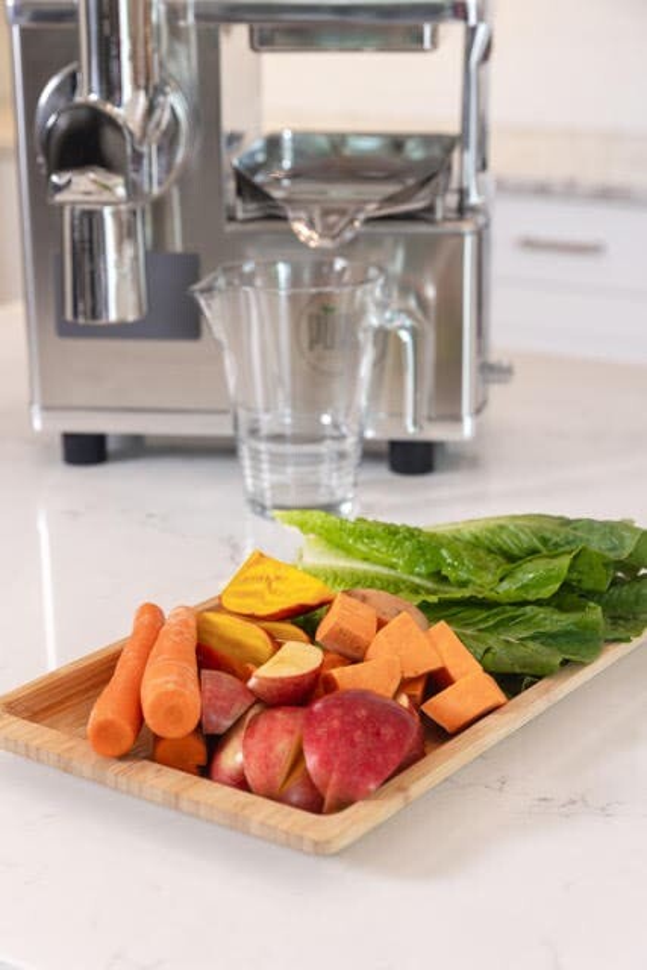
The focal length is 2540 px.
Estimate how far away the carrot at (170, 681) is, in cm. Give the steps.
Edge pixels: (174, 610), (180, 738)
True size ≈ 7.4 cm
Size in the image = √((180 − 174)² + (738 − 610)²) = 128 px
Distance from the camera = focal length × true size ÷ size in the image = 2540 × 7.4 ÷ 128 = 146.8 cm
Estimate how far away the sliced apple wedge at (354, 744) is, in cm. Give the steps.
Edge pixels: (343, 690), (343, 808)
True size ≈ 6.6 cm
Size in the image = 808 − 690 = 118 px
Distance from the camera = focal length × true size ÷ size in the image = 2540 × 6.6 ÷ 118 = 142.1 cm
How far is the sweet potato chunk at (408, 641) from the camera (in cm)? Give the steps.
Edge pixels: (377, 633), (441, 665)
True size ≈ 4.3 cm
Size in the image = √((441 − 377)² + (665 − 633)²) = 72 px
Distance from the camera = focal length × true size ÷ size in the image = 2540 × 4.3 ÷ 72 = 151.7 cm
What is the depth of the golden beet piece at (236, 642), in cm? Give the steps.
Edge pixels: (197, 624), (274, 653)
True size ≈ 4.9 cm
Size in the image = √((274 − 197)² + (653 − 624)²) = 82 px
Distance from the camera = focal length × true size ÷ size in the image = 2540 × 4.9 ÷ 82 = 151.8 cm
